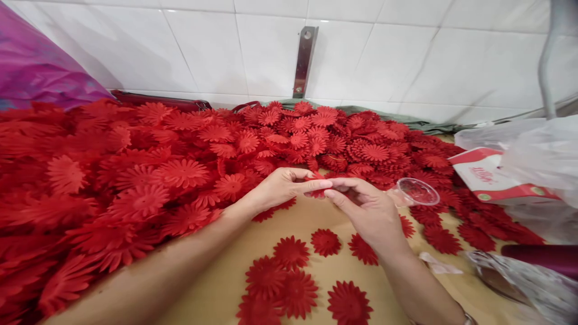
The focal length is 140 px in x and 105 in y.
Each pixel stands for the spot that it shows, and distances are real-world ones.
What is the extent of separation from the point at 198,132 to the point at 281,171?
0.644 feet

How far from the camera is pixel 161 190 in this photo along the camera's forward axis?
192 millimetres

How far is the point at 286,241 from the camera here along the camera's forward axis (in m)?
0.241

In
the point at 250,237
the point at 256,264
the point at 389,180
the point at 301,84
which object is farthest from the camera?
the point at 301,84

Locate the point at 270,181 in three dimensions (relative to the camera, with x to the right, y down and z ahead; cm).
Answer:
(-2.7, 3.5, 21.6)

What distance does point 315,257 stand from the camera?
22.9 cm

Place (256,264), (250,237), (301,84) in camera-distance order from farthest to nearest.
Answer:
1. (301,84)
2. (250,237)
3. (256,264)

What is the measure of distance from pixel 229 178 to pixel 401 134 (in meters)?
0.445

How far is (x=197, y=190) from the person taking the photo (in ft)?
0.742

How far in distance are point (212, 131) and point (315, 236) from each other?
32.5 centimetres

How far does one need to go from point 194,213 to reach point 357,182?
23.9 cm

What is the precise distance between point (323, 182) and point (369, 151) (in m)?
0.212

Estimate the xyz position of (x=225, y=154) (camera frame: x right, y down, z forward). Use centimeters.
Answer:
(-11.9, -2.5, 26.8)

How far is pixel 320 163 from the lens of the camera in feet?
1.186

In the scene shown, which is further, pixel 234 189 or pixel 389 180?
pixel 389 180

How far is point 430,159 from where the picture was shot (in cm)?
34.7

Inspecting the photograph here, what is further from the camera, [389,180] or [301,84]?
[301,84]

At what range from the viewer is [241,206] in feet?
0.644

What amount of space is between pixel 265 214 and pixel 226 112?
15.94 inches

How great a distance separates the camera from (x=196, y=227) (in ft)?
0.574

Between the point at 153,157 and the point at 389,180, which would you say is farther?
the point at 389,180

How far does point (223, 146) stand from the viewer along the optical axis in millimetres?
276

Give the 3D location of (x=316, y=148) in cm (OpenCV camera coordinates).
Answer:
(6.7, -5.0, 33.0)
